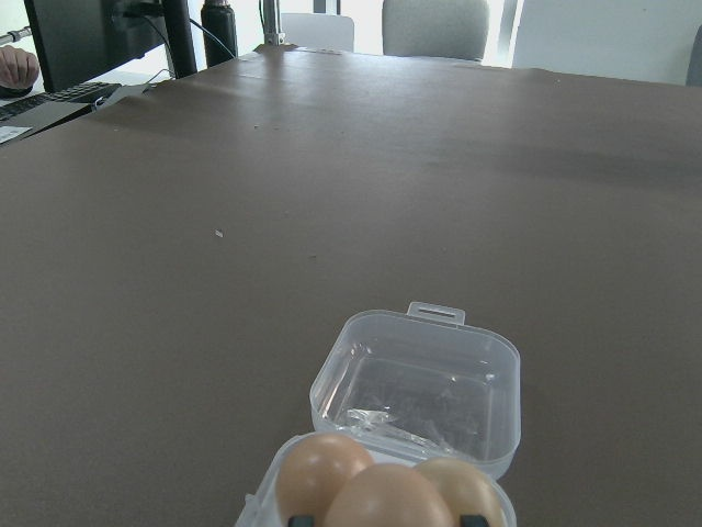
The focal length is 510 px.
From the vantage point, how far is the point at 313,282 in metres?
0.39

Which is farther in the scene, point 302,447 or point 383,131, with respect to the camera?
point 383,131

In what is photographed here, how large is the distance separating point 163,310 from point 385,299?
156 mm

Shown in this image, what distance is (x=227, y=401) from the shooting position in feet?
0.94

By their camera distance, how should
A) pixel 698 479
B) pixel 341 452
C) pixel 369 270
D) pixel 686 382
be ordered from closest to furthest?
pixel 341 452 → pixel 698 479 → pixel 686 382 → pixel 369 270

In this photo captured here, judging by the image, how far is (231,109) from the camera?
73.9 cm

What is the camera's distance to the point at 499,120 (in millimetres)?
727

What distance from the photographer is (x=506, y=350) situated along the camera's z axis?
0.29 meters

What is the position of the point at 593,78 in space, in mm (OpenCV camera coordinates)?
(451, -350, 948)

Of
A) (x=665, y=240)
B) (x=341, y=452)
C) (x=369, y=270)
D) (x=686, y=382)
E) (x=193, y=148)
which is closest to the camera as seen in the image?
(x=341, y=452)

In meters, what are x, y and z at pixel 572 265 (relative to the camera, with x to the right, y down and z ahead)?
(0.179, -0.001, 0.414)

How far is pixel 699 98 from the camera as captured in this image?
2.799 feet

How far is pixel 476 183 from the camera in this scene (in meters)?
0.54

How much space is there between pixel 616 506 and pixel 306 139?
518 mm

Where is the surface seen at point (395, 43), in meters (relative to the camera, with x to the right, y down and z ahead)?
(0.172, -0.875, 2.001)

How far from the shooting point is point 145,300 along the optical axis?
363mm

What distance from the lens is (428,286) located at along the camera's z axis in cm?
38.4

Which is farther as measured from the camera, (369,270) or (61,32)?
(61,32)

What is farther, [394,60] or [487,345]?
[394,60]

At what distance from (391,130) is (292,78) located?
0.31m

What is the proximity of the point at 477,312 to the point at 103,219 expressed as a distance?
1.103ft

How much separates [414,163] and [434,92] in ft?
1.01

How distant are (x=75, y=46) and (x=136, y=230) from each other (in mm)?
462
